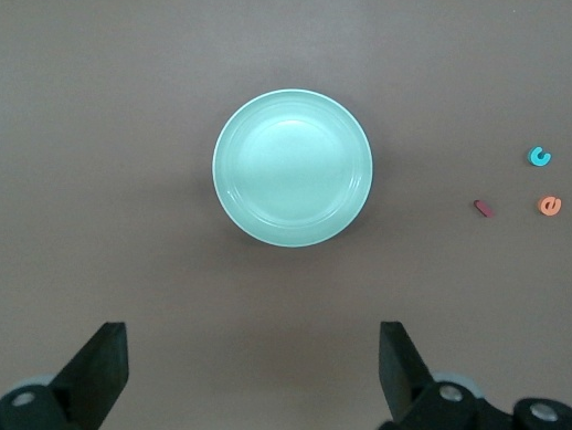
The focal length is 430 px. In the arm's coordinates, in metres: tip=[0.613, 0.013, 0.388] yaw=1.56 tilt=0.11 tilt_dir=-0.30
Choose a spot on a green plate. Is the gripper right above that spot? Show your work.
Green plate: at (292, 164)
Spot straight below the gripper: (283, 160)
Offset right in the image ≈ 0.011 m
Offset up in the image ≈ -0.006 m
Image right, in the arm's axes = (cos(yaw), sin(yaw)) = (cos(1.56), sin(1.56)) = (0.011, 1.000)
Image up, in the arm's axes = (-sin(yaw), cos(yaw)) = (-1.000, 0.011)
Move = offset right × image right + offset up × image up = 0.011 × (0.011, 1.000) + (-0.006) × (-1.000, 0.011) = (0.006, 0.011) m
Goal = tip + move = (0.613, 0.013) + (0.006, 0.011) = (0.619, 0.024) m
Distance to move = √(0.006² + 0.011²) = 0.013 m
Lined up (within 0.02 m)? 0.013 < 0.02, so yes
